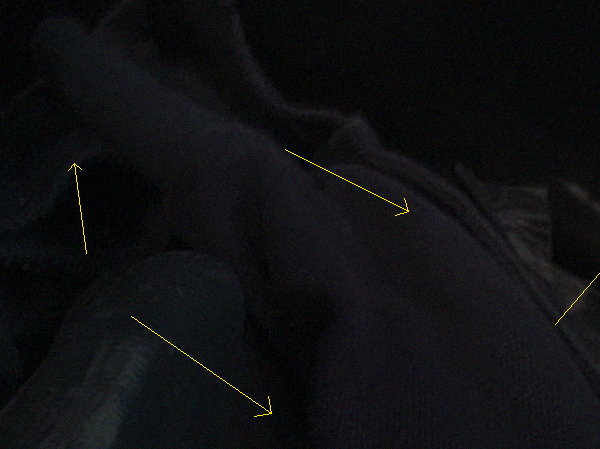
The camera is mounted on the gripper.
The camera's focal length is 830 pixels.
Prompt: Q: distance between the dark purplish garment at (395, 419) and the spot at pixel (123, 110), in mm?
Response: It's about 82 mm.

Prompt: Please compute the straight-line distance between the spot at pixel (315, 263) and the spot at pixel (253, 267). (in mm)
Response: 11 mm

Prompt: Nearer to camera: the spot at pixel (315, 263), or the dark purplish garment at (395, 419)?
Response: The dark purplish garment at (395, 419), by the look of it.

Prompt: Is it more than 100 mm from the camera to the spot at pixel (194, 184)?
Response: yes

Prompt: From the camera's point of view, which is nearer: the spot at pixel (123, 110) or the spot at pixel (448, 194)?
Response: It's the spot at pixel (123, 110).

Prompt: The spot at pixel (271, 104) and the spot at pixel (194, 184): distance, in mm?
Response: It comes to 62 mm.

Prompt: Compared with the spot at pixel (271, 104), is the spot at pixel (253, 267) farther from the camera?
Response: no

